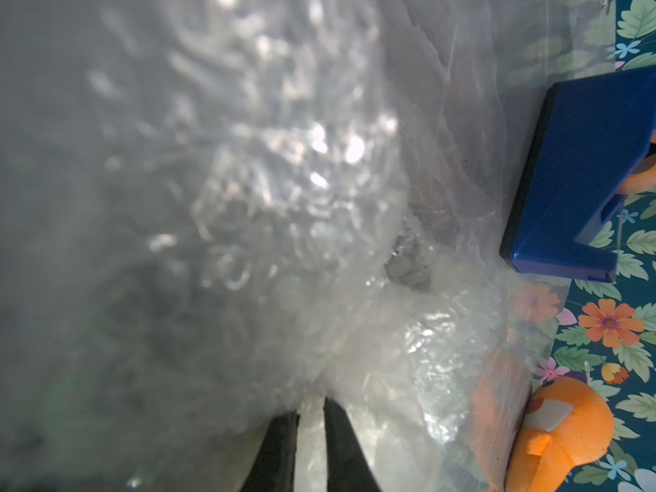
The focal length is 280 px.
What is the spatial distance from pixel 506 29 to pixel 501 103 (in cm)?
3.9

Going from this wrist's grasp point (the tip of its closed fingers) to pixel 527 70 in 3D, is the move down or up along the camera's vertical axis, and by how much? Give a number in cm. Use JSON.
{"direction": "up", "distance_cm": 17.4}

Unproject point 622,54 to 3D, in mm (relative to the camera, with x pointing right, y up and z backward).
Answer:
(466, 284, -448)

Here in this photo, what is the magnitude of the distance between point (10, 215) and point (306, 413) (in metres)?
0.103

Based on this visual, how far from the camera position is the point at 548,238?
221mm

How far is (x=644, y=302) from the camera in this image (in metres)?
0.534

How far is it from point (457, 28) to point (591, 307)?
68.4 centimetres

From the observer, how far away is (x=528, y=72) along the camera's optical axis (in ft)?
0.700

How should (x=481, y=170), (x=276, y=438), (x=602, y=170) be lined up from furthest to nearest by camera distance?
(x=602, y=170)
(x=481, y=170)
(x=276, y=438)

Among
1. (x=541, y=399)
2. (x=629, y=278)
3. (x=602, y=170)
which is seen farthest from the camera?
(x=629, y=278)

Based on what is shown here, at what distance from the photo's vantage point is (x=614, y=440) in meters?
0.535

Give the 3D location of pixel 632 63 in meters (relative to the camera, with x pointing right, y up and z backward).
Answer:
(0.488, 0.274, -0.455)

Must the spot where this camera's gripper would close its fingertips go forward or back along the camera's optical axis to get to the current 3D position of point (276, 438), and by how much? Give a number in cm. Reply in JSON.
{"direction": "back", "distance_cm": 2.3}

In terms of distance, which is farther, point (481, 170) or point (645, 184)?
point (645, 184)

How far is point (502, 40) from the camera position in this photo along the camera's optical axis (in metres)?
0.171

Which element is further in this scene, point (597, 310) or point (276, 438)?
point (597, 310)

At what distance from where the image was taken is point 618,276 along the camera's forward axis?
55.9cm

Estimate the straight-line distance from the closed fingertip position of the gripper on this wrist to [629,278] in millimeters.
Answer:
741

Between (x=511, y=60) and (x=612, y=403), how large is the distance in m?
0.681

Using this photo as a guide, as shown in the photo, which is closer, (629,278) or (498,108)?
(498,108)

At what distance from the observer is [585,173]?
0.214 metres

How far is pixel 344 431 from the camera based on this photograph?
7.3 centimetres

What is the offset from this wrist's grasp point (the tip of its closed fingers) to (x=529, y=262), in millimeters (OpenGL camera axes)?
(169, 38, -136)

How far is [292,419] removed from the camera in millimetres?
83

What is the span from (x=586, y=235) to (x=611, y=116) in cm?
8.4

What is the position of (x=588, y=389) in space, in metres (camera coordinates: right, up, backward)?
(0.413, -0.214, -0.449)

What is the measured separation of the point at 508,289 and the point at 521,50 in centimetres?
19.4
